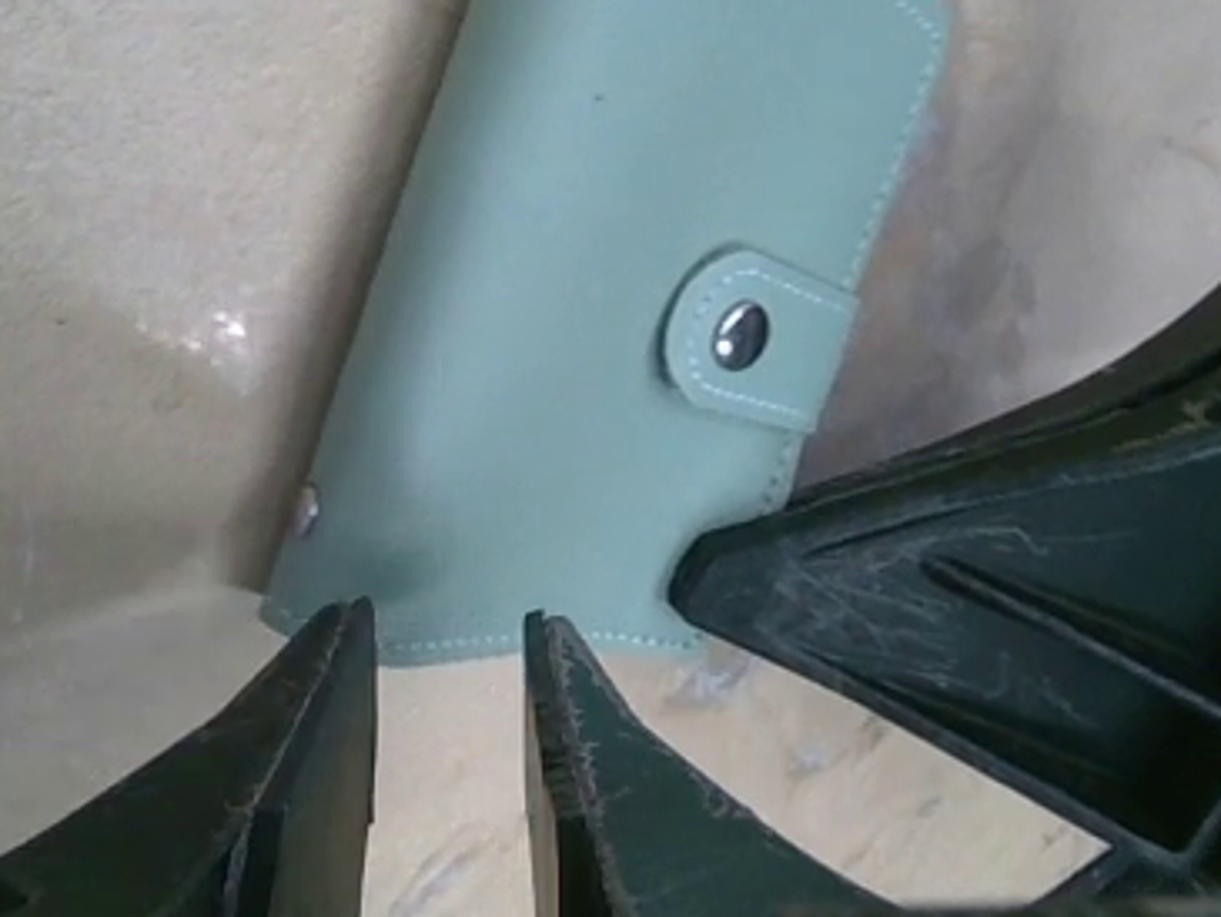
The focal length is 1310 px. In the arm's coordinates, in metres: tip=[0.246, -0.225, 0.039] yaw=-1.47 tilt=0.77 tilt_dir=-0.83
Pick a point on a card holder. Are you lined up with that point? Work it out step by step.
Card holder: at (690, 71)
Going straight down, the gripper lands at: (378, 584)
Gap right in the picture ≈ 0.044 m
Gap up in the picture ≈ 0.057 m
Picture right, in the arm's axes = (cos(yaw), sin(yaw)) = (cos(-1.47), sin(-1.47)) = (0.101, -0.995)
Picture up, in the arm's axes = (-sin(yaw), cos(yaw)) = (0.995, 0.101)
Move = gap right · picture right + gap up · picture up = 0.044 · (0.101, -0.995) + 0.057 · (0.995, 0.101) = (0.061, -0.038) m
Target = tip + move = (0.246, -0.225) + (0.061, -0.038) = (0.307, -0.263) m
Length of the move = √(0.061² + (-0.038)²) = 0.072 m
Lined up (within 0.02 m)? 0.072 ≥ 0.02, so no
